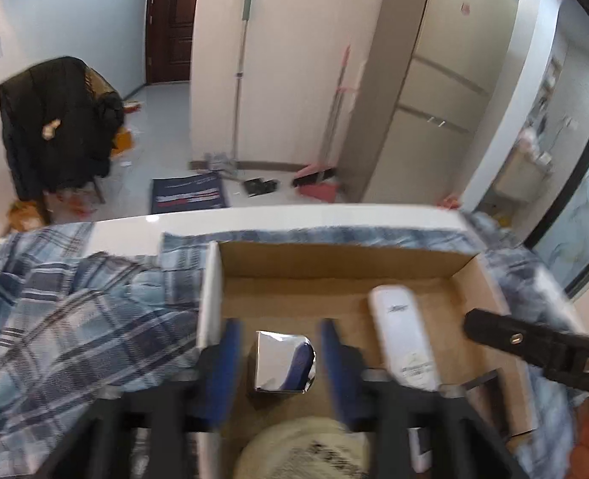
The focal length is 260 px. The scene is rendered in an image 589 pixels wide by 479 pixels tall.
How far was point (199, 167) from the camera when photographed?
156.9 centimetres

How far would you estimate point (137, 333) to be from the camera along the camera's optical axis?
136mm

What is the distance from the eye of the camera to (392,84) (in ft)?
3.253

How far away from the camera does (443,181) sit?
4.260 ft

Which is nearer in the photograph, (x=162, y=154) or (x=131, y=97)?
(x=162, y=154)

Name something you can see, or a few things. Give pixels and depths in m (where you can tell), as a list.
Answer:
- white AUX remote (403,336): 0.169 m
- blue plaid shirt (67,303): 0.124 m
- open cardboard box (340,263): 0.192 m
- shiny metal cube (282,363): 0.116 m
- round cream lid (302,472): 0.077 m
- black jacket (59,119)

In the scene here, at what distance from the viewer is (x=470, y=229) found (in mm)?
340

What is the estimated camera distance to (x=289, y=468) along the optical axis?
0.253 feet

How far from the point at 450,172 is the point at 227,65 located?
132.6cm

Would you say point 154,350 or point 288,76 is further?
point 288,76

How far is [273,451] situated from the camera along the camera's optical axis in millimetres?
82

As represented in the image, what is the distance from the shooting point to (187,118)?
7.039 feet

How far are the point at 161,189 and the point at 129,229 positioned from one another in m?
1.324

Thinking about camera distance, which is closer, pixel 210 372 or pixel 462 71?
pixel 210 372

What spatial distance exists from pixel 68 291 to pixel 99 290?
40mm

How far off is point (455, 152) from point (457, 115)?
21.9 cm

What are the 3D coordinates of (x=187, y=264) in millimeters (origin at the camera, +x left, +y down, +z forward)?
(83, 19, 190)

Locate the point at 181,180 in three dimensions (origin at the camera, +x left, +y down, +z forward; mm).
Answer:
(671, -366, 1440)
